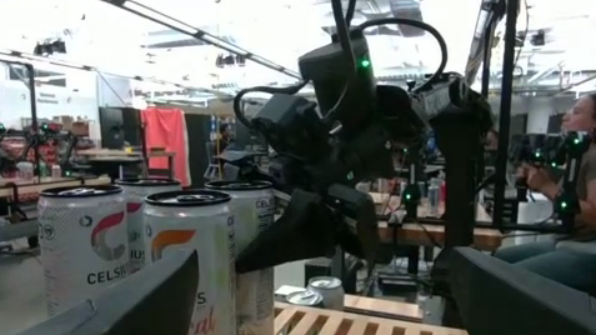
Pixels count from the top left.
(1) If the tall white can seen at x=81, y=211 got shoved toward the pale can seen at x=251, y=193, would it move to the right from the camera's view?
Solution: yes
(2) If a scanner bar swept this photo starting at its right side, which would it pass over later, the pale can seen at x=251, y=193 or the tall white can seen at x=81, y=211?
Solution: the tall white can
